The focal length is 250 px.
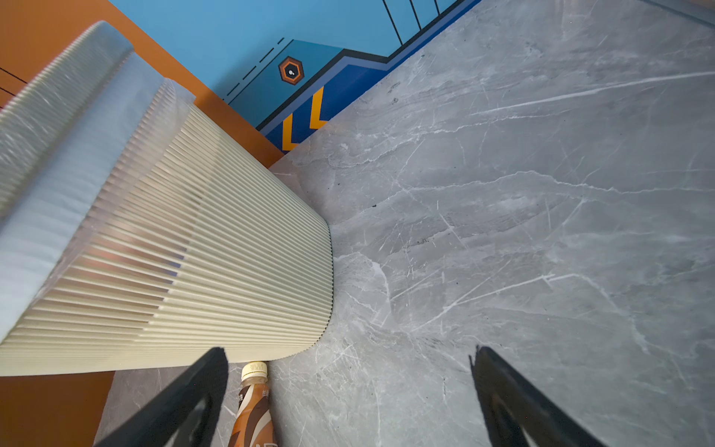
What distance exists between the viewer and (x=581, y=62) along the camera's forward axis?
280 mm

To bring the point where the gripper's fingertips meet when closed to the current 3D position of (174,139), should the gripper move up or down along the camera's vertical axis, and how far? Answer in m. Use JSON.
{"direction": "up", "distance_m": 0.107}

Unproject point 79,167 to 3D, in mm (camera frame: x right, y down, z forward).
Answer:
(-150, -26, 139)

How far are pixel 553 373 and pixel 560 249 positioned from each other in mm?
96

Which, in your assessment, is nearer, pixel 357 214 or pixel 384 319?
pixel 384 319

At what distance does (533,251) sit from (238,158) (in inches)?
11.86

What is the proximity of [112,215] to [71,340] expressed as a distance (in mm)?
75

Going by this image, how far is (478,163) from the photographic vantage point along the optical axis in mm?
300

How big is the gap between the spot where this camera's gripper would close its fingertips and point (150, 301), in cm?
15.1

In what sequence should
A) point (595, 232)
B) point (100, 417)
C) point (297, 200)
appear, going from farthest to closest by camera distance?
point (100, 417)
point (297, 200)
point (595, 232)

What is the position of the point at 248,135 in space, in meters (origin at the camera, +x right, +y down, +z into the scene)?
(-0.215, -0.164, 0.539)

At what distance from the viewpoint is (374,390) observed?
0.860 feet

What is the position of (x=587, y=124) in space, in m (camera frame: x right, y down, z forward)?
(0.240, -0.086, 0.252)

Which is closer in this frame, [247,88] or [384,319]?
[384,319]

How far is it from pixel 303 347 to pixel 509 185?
0.989 ft

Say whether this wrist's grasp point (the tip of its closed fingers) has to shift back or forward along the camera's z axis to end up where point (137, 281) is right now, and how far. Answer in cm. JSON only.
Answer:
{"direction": "forward", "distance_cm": 6.5}

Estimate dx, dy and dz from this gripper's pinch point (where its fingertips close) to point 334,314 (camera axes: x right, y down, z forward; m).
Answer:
(-0.018, 0.068, 0.233)

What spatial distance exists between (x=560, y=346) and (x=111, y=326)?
12.71 inches

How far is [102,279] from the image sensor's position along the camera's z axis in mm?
146

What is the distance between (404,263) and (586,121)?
22.9 centimetres

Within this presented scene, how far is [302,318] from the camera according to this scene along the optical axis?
0.941 ft

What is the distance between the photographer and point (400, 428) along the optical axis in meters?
0.24

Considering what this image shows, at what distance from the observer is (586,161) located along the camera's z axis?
240 mm

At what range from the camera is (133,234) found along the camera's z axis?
15.7 centimetres

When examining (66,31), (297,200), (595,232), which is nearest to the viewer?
(595,232)

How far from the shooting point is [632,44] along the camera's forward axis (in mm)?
258
